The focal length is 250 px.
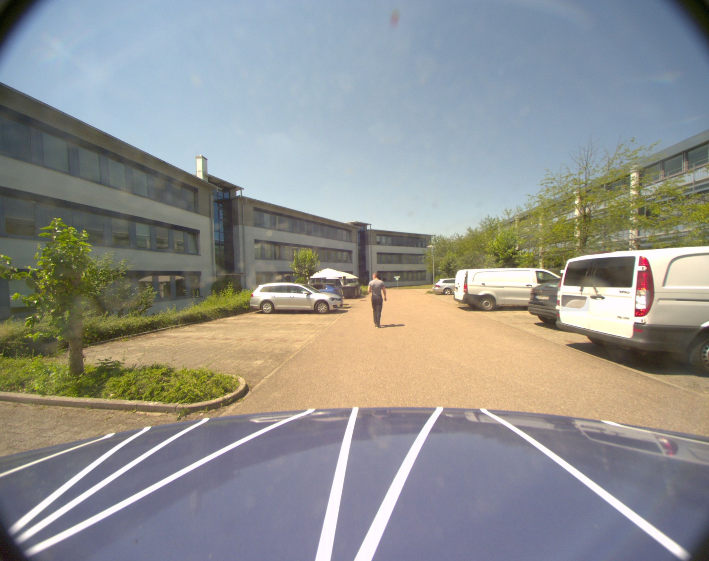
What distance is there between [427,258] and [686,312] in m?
38.1

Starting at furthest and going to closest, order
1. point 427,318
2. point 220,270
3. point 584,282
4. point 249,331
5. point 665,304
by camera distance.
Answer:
1. point 220,270
2. point 427,318
3. point 249,331
4. point 584,282
5. point 665,304

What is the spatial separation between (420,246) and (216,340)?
1781 inches

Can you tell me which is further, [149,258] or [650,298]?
[149,258]

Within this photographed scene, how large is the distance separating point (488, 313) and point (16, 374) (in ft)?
42.7

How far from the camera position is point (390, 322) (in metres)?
9.48

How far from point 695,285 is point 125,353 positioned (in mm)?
10539

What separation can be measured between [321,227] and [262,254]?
10.2m

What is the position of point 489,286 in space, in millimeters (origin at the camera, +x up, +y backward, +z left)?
(-124, -10749, -5759)

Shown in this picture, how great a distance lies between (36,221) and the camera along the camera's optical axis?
10757 millimetres

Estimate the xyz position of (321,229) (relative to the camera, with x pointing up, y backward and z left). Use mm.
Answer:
(7150, -33338, 4603)

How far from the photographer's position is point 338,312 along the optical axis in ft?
43.0

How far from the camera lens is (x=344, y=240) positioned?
37.4 meters

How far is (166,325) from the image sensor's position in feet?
27.4

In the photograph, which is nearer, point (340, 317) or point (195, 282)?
point (340, 317)

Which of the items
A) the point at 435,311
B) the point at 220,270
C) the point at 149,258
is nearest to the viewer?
the point at 435,311

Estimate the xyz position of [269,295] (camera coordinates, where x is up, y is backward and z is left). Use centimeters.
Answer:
(-57, -1188, 411)

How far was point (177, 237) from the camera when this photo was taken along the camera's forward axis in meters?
18.2

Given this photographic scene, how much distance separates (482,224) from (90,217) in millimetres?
34376

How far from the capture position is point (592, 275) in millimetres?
4456

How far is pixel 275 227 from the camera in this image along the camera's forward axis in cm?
2944

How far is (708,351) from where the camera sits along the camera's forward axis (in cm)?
343

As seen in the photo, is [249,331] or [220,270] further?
[220,270]
